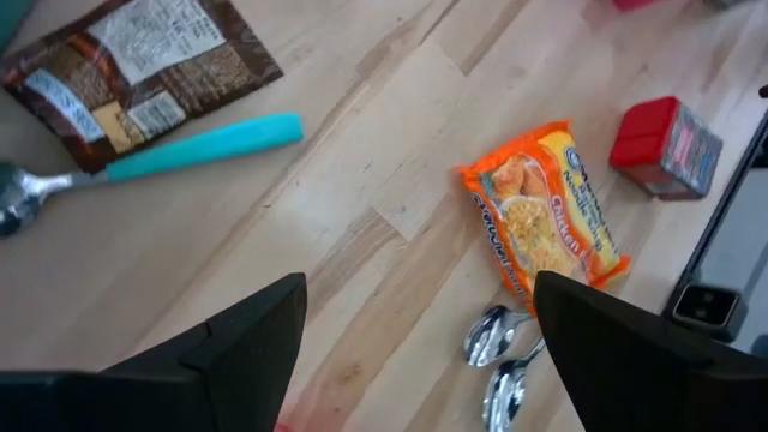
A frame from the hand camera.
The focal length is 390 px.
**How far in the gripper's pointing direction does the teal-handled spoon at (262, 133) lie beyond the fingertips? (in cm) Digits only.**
13.9

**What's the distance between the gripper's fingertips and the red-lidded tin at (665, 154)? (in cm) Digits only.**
32.1

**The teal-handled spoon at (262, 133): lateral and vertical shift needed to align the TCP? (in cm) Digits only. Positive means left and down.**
8.6, -2.4

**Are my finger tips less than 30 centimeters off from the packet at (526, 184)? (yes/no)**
yes

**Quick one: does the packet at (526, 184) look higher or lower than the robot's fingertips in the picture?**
higher

